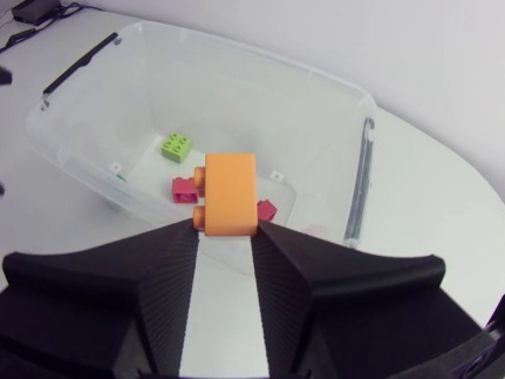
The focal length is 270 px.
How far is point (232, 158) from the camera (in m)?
0.106
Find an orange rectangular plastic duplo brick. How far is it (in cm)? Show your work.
Position in the image: (227, 216)
Opposite edges: (225, 154), (225, 235)
Size in pixels = 235 - 154 = 81 px
Actual size ~ 3.2 cm
Depth = focal length * actual size / size in pixels = 270 * 3.2 / 81 = 10.7 cm
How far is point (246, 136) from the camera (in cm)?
33.0
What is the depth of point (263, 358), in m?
0.234
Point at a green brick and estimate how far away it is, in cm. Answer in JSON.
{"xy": [175, 148], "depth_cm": 36.0}
